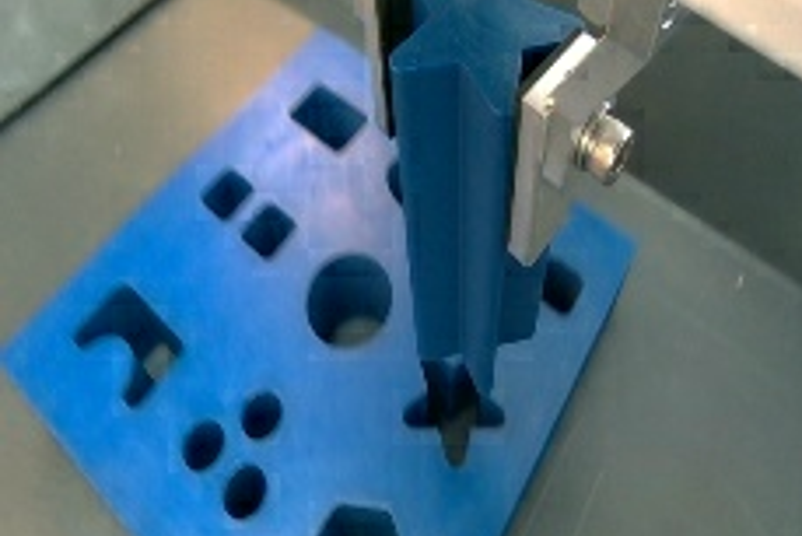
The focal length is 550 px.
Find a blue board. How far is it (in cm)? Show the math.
Pixel: (236, 373)
Edge pixels: (159, 194), (504, 528)
Apparent span = √((504 − 159)² + (528 − 194)²) = 480 px
Physical span ≈ 22.3 cm
Distance from the camera = focal length × physical span ÷ apparent span = 550 × 22.3 ÷ 480 = 25.6 cm
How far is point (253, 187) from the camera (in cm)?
30.3
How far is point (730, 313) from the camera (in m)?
0.328
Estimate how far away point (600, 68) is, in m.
0.103
